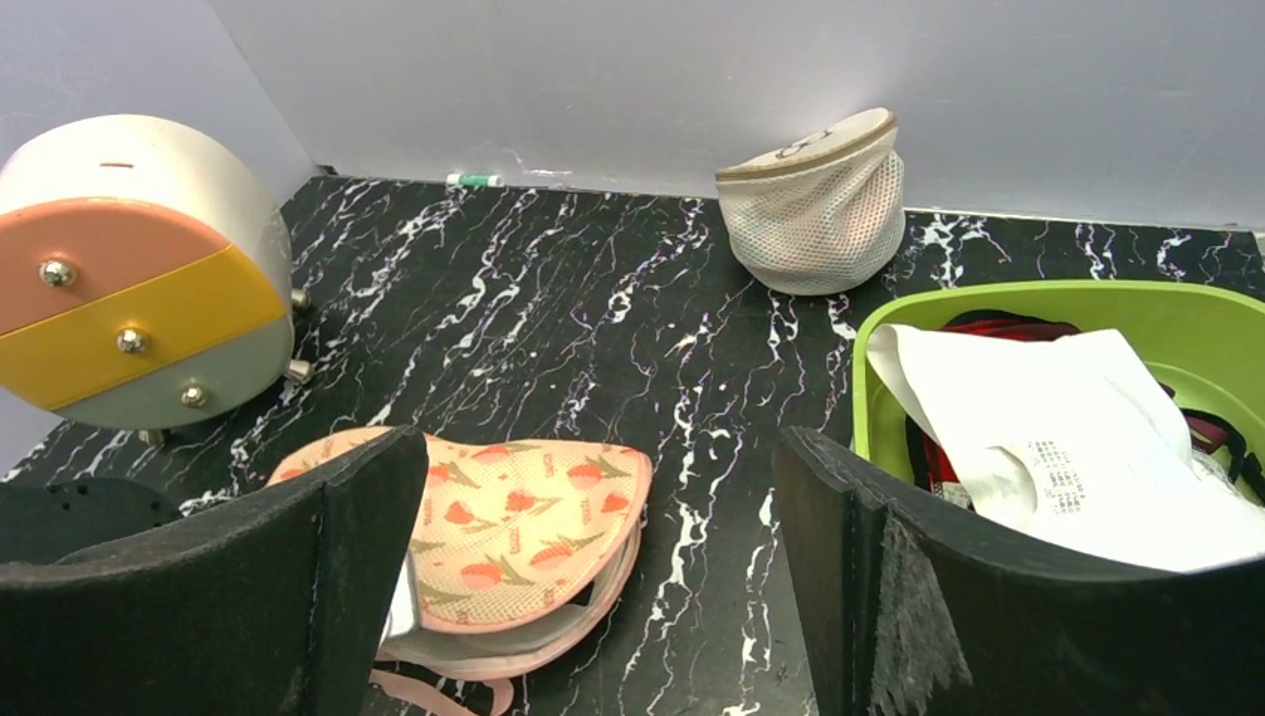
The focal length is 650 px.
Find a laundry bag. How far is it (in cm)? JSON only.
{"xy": [810, 197], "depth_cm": 55.5}
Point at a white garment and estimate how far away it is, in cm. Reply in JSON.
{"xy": [1052, 418], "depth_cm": 35.3}
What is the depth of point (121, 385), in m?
0.563
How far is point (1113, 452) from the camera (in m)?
0.336
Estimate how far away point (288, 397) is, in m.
0.652
